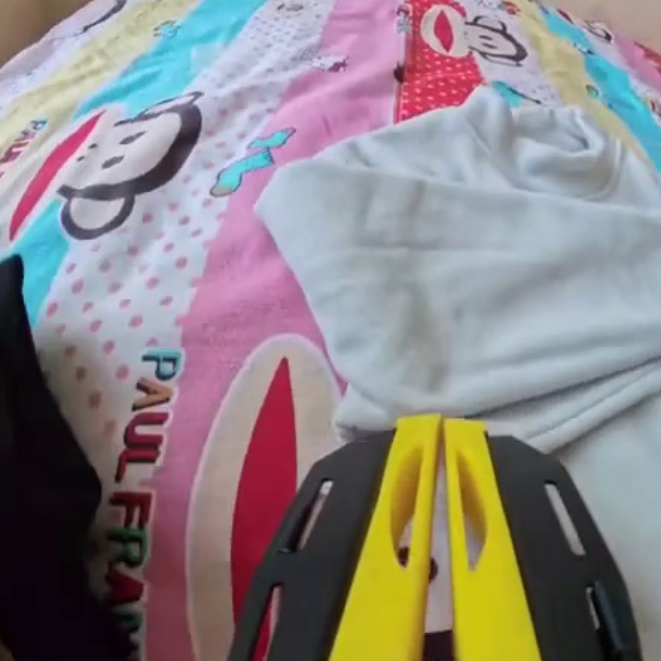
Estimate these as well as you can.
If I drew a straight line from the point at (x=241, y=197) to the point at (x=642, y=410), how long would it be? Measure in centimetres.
31.1cm.
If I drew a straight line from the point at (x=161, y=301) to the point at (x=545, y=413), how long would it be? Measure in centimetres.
23.3cm.
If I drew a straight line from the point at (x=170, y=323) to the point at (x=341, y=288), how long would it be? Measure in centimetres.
10.0cm.
